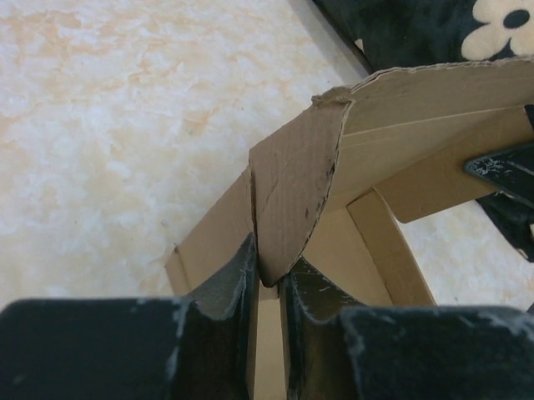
Query: With 6cm more along my pointing direction, would I still be short of the paper box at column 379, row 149? Write 1 for yes and 0 for no.
Result: 1
Query: left/right distance from the fingertips to the paper box
[centimetres]
Result: 7.4cm right or so.
